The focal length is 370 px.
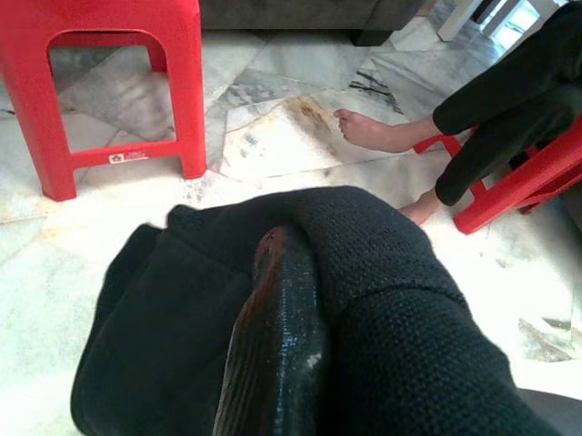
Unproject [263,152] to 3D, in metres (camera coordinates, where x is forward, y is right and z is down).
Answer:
(0.936, -0.081, -0.168)

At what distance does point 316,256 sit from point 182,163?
0.775 metres

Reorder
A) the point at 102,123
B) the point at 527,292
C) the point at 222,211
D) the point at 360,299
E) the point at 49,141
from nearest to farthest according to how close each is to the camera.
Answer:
the point at 360,299 < the point at 222,211 < the point at 49,141 < the point at 102,123 < the point at 527,292

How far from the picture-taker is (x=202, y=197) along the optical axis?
2.766ft

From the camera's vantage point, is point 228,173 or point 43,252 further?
point 228,173

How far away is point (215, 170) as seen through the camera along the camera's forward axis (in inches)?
34.41

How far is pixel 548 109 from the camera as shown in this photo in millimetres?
672

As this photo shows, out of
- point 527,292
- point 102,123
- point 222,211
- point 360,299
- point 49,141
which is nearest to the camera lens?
point 360,299

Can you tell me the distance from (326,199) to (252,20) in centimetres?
100.4

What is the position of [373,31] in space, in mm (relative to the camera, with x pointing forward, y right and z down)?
(1190, 251, -605)

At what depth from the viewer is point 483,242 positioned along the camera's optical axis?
1075 millimetres

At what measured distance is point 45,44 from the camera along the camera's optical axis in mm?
488

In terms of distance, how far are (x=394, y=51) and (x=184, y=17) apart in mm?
968

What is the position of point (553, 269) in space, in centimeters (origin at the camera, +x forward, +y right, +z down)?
(112.1, 78.2, 15.4)

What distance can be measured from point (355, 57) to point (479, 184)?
56.9 cm

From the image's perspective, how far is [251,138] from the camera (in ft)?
3.082

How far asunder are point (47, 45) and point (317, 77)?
75.8 cm

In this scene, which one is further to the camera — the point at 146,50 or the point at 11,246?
the point at 146,50

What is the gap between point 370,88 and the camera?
117.0 centimetres

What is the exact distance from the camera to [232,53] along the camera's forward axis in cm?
103.0

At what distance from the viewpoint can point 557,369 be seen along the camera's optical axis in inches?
37.94

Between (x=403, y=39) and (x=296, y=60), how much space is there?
48.9cm
